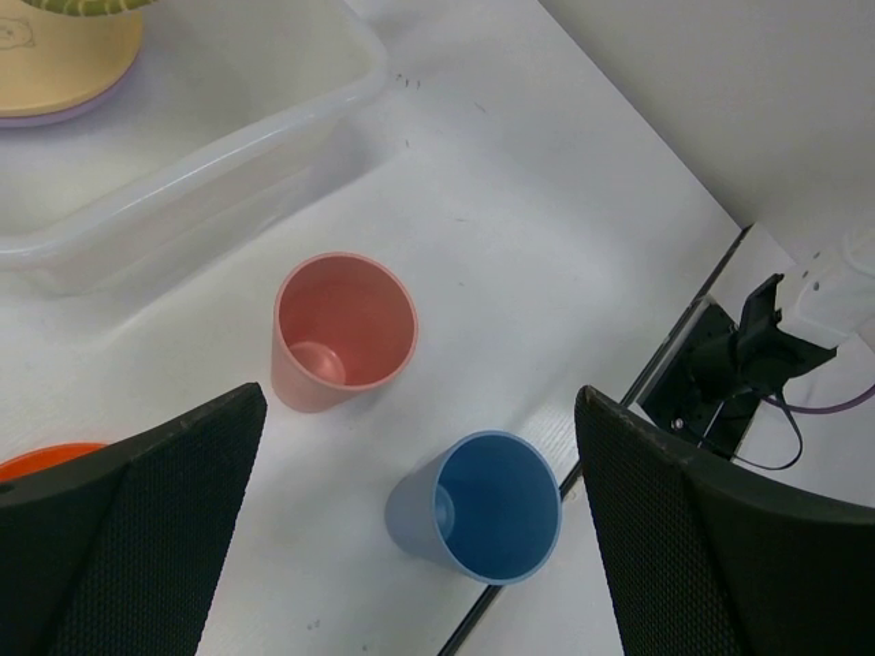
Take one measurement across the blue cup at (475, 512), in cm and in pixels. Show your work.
Actual span ≈ 8.5 cm
Endpoints: (453, 569), (506, 433)
Apparent span = sqrt((506 - 453)^2 + (569 - 433)^2) = 146 px
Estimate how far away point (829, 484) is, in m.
0.612
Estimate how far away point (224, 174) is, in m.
0.328
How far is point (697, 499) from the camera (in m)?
0.076
